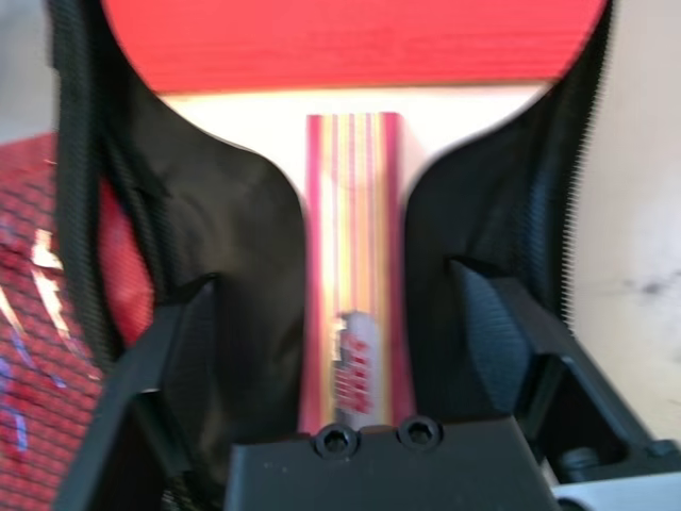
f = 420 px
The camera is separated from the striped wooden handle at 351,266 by 11.0 centimeters.
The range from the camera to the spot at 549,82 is 12.4 centimeters.
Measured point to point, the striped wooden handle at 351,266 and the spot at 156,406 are 5.6 centimeters apart.
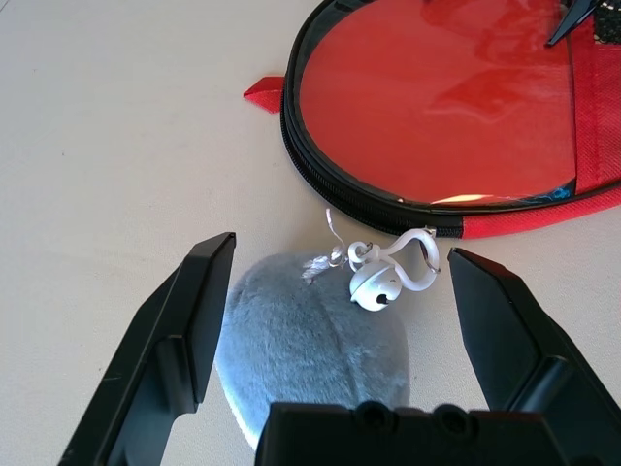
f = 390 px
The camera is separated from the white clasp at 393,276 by 14.9 centimeters.
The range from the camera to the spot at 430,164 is 19.7 centimeters.
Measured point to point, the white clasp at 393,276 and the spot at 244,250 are 9.2 centimeters apart.
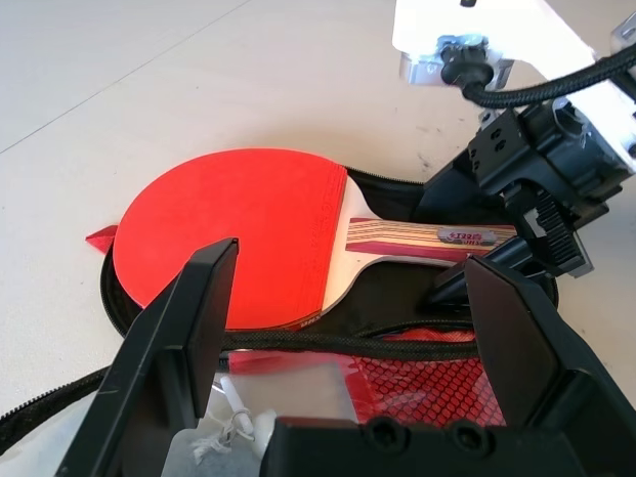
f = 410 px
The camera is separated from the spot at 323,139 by 34.4 centimeters.
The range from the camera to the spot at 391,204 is 29.2 centimeters.
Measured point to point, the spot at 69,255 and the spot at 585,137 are 31.6 centimeters apart.
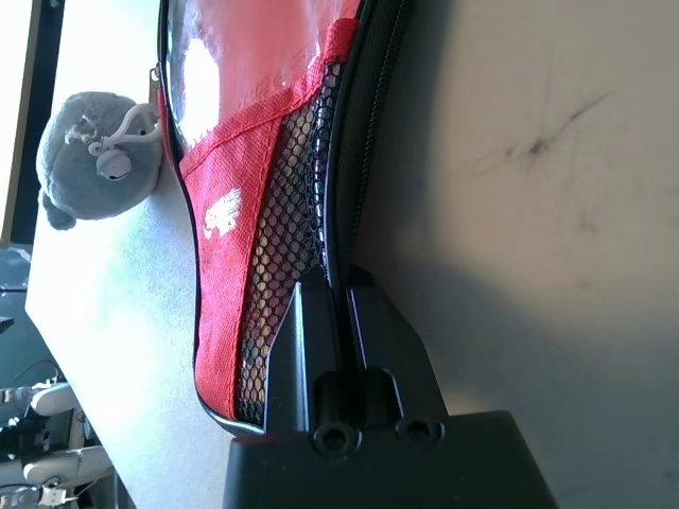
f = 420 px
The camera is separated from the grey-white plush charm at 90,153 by 25.5 centimeters.
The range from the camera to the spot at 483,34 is 12.8 centimeters.
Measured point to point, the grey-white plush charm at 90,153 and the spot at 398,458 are 26.7 centimeters apart.
